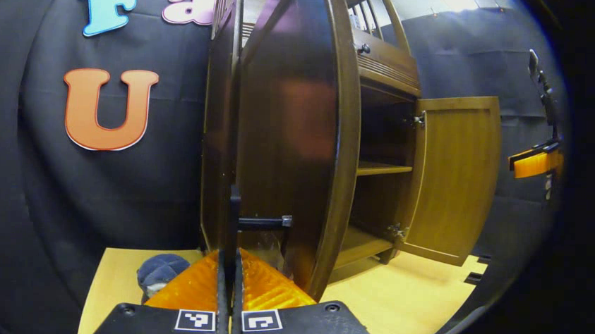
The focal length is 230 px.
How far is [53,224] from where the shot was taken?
35.6cm

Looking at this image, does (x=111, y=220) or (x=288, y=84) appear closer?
(x=288, y=84)

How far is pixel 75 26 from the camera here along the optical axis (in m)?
0.304

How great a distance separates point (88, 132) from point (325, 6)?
674 mm

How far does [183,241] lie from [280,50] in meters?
0.711

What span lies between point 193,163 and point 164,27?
547 millimetres

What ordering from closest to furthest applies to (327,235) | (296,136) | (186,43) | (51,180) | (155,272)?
(327,235) → (296,136) → (155,272) → (51,180) → (186,43)

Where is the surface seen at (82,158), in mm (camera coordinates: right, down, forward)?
(-588, -17, 418)

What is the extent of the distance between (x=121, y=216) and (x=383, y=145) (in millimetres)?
852

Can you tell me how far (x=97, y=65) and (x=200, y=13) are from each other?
1.404 feet

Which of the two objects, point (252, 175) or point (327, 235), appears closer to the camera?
point (327, 235)

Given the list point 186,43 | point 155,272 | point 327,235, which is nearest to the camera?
point 327,235

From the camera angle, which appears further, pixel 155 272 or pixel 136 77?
pixel 136 77

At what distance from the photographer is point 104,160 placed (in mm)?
463

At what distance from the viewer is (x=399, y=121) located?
62.1 cm

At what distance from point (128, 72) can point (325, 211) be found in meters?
0.701

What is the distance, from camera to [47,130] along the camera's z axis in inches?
12.77

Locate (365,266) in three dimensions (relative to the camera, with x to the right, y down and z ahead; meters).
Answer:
(0.237, 0.352, 0.642)

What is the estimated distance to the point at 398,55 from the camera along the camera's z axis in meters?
0.500

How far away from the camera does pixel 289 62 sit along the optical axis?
166 mm

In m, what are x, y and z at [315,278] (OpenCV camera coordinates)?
(0.016, 0.081, 0.131)

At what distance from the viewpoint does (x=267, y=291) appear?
0.091 metres

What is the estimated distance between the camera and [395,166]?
57.8cm
